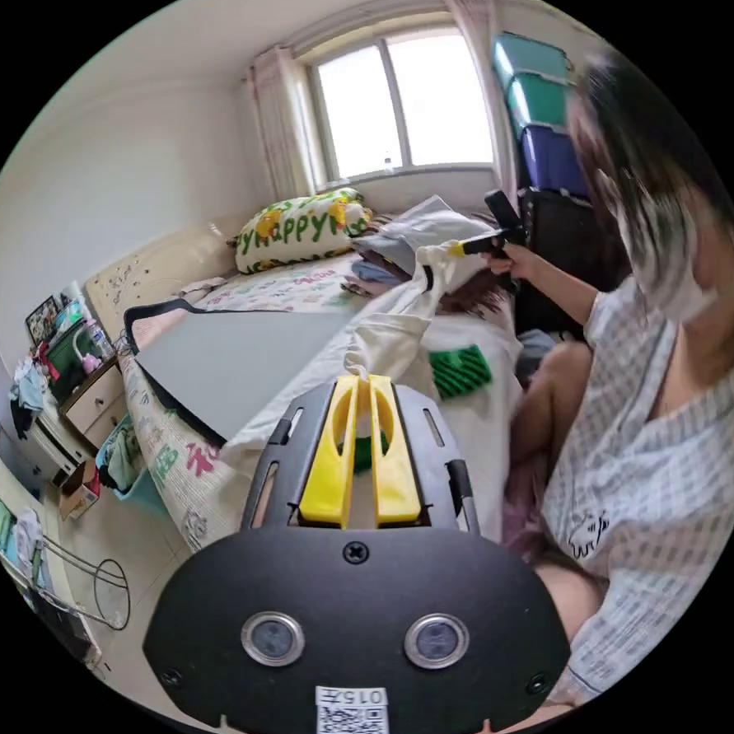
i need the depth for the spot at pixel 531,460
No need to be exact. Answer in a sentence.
The distance between the lens and the spot at pixel 531,460 is 439mm.

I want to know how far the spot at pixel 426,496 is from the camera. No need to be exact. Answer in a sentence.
Seen from the camera, the spot at pixel 426,496 lies at a depth of 63mm.

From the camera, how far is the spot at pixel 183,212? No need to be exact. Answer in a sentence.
The picture puts the spot at pixel 183,212 at a depth of 1267mm.

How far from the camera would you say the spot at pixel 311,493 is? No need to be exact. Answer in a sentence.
The range from the camera to the spot at pixel 311,493 is 64mm.

